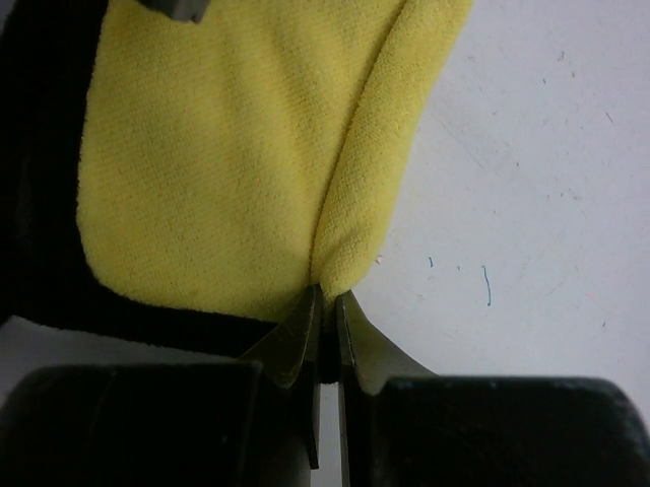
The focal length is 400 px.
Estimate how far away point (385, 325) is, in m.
0.184
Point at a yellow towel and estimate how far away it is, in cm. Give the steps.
Pixel: (249, 132)
Edge pixels: (80, 160), (405, 160)
Span in the image = 405 - 80 = 325 px
Actual span ≈ 11.7 cm
Distance from the camera = focal length · actual span / span in the image = 400 · 11.7 / 325 = 14.4 cm
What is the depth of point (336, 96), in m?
0.155
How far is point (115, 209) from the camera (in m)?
0.126
